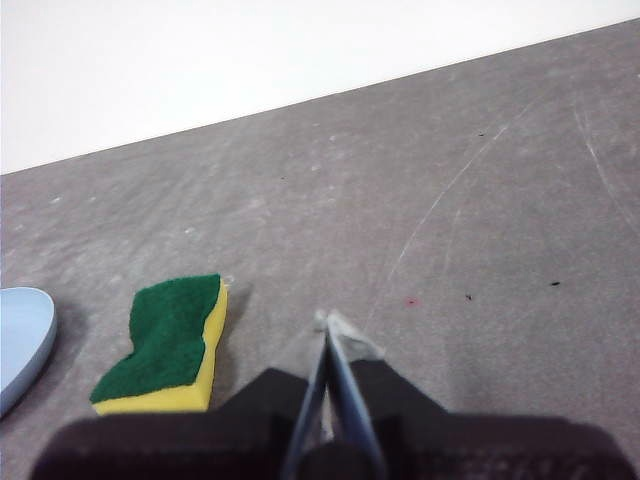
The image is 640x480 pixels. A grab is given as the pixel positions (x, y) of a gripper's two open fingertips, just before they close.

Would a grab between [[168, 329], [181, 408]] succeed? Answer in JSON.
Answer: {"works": false, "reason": "too_narrow"}

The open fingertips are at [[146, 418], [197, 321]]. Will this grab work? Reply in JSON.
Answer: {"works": false, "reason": "finger_hits_object"}

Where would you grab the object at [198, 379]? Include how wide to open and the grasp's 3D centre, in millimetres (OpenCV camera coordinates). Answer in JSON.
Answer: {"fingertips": [[98, 413], [225, 360]], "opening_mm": 85, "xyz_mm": [-107, 96, 293]}

